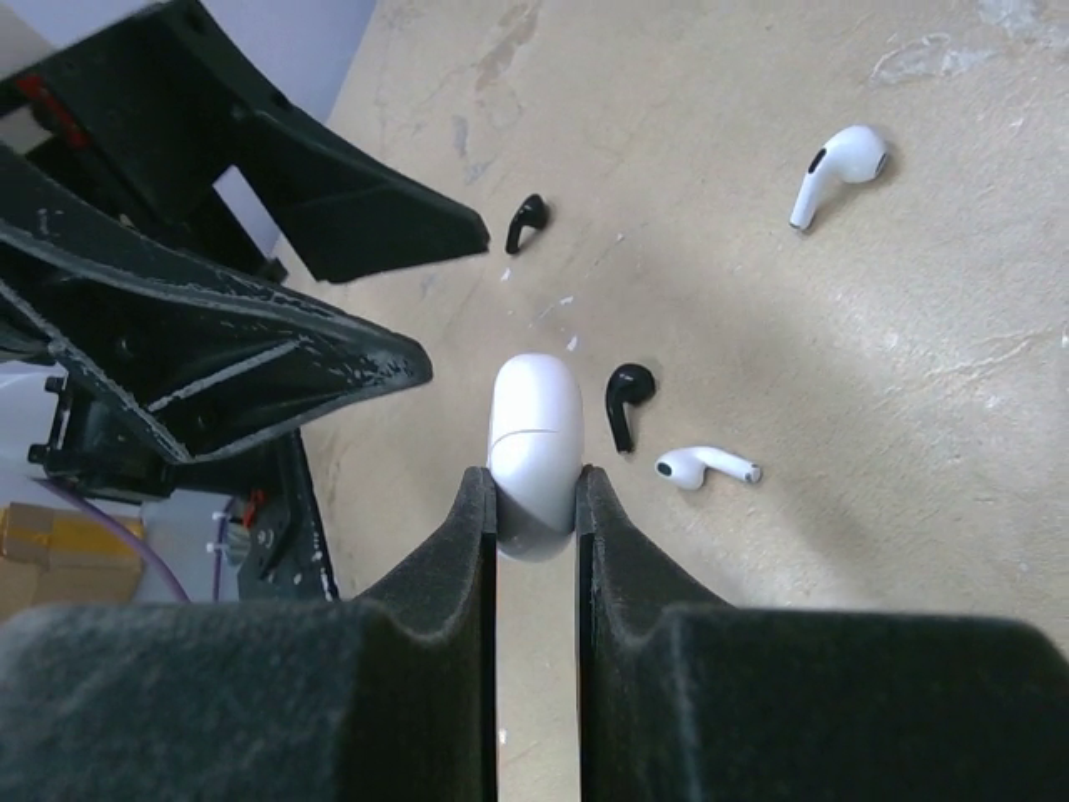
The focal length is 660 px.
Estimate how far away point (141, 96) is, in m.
0.196
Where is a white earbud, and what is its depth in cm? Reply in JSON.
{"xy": [852, 157], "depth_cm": 18.6}
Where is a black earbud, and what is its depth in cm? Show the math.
Location: (632, 385)
Endpoints: (613, 435), (640, 365)
Apparent span = sqrt((640 - 613)^2 + (435 - 365)^2) = 75 px
Actual span ≈ 2.7 cm
Distance = focal length * actual span / apparent span = 660 * 2.7 / 75 = 23.8 cm
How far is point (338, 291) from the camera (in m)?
0.512
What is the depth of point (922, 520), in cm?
16.3
